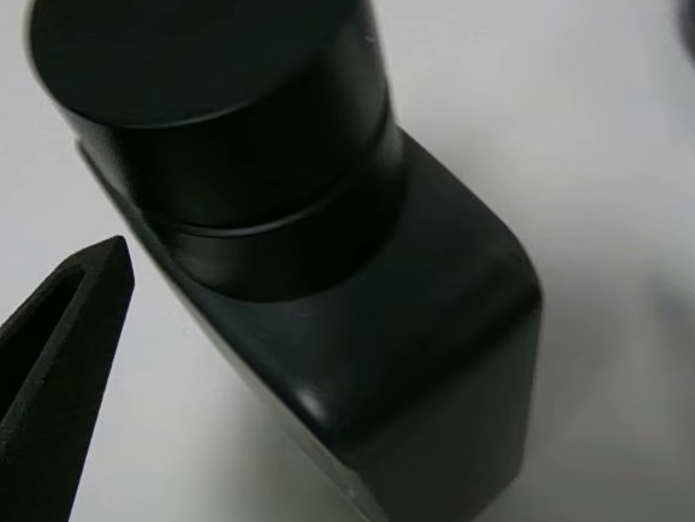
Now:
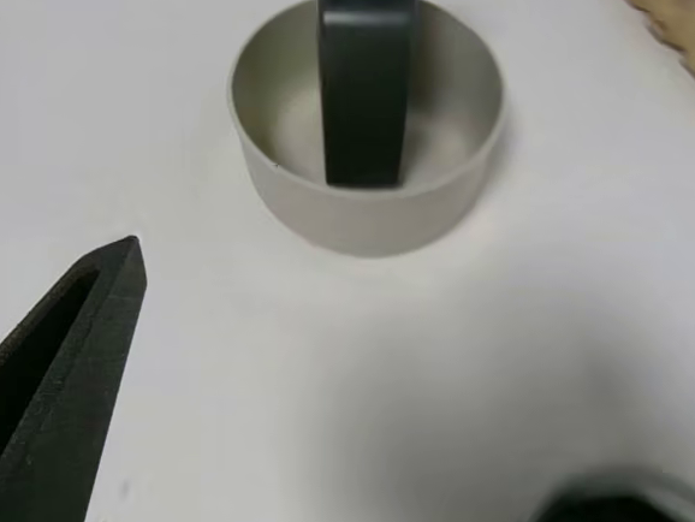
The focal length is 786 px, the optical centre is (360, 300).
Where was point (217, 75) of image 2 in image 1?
out of view
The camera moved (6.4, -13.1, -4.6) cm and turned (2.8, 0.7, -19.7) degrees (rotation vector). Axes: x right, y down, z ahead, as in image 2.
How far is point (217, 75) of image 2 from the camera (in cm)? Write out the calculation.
Match in image 1: out of view, so can't triangulate
Estimated depth ~ 42.1 cm
